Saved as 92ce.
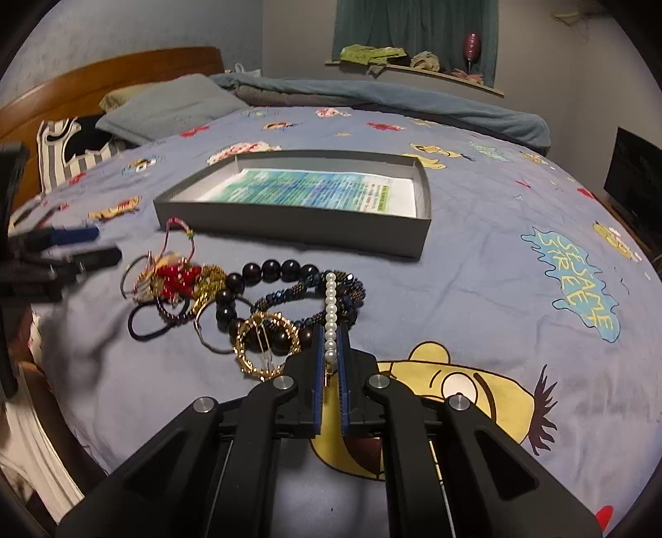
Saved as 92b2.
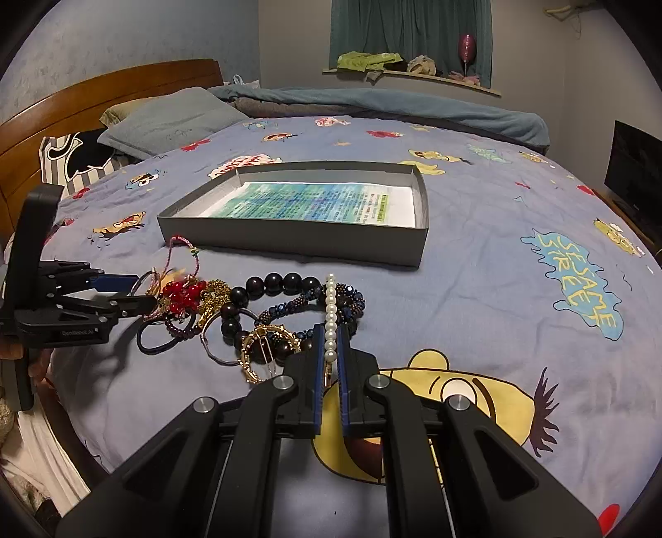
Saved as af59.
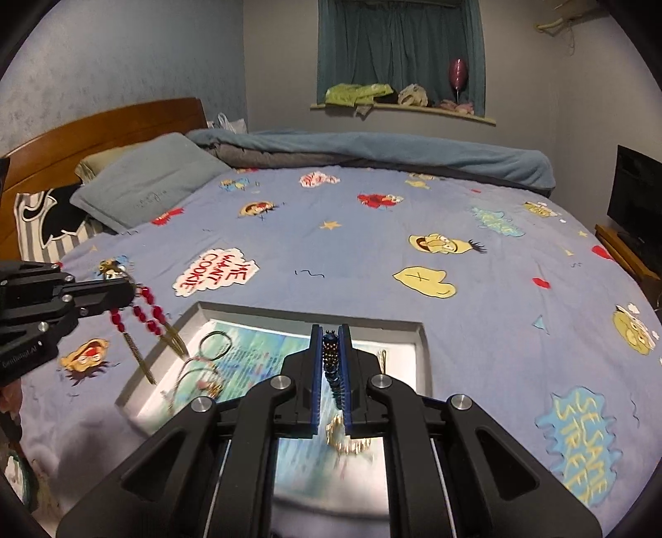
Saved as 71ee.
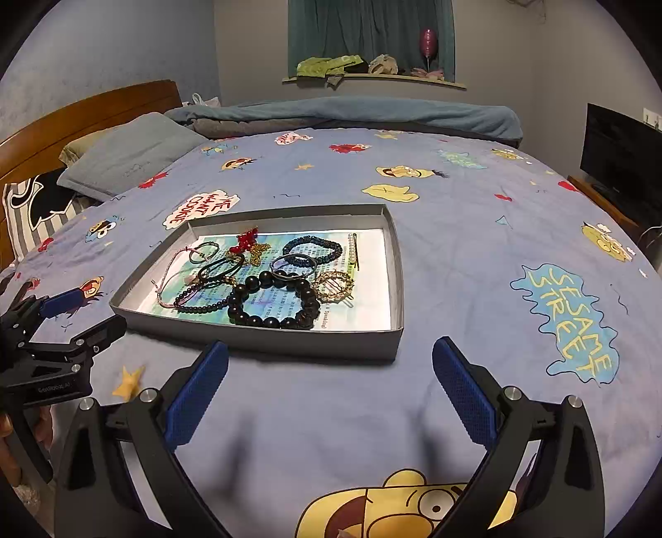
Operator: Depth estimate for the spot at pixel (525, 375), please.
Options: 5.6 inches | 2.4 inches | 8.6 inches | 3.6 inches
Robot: 5.6 inches
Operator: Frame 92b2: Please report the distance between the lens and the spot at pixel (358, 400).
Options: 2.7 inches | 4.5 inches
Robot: 2.7 inches
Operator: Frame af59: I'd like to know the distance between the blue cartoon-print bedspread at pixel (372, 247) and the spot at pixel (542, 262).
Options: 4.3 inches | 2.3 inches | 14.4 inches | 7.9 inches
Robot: 14.4 inches
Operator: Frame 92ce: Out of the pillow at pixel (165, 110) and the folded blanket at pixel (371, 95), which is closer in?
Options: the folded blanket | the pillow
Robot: the pillow
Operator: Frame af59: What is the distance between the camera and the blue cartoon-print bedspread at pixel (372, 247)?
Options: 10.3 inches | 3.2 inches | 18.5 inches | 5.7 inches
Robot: 18.5 inches
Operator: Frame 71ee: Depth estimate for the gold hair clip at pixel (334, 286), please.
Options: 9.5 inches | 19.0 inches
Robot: 9.5 inches
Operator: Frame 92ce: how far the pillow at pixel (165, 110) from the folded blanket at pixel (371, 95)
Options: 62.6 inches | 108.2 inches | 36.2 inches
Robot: 36.2 inches
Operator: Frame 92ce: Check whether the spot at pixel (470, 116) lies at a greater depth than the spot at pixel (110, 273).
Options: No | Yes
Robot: Yes
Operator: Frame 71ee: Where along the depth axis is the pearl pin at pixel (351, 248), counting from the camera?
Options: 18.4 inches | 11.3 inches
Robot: 11.3 inches
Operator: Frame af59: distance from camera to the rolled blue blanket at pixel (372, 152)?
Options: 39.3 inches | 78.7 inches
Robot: 39.3 inches
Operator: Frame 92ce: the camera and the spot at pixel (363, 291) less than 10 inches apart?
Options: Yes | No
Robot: Yes
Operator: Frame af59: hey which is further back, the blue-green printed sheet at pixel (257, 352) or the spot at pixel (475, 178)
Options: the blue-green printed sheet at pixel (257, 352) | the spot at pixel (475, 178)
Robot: the spot at pixel (475, 178)
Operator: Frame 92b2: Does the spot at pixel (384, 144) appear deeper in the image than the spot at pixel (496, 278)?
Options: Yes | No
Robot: Yes
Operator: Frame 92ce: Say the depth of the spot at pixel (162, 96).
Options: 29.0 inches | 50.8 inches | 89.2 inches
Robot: 29.0 inches
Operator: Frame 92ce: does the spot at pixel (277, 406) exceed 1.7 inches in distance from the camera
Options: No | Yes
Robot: Yes
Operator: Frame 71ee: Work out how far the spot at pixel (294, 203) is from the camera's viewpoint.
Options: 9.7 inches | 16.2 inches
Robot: 16.2 inches
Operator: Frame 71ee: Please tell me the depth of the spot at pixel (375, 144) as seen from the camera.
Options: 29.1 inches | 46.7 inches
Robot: 29.1 inches
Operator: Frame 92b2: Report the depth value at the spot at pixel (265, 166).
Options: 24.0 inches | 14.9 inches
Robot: 14.9 inches
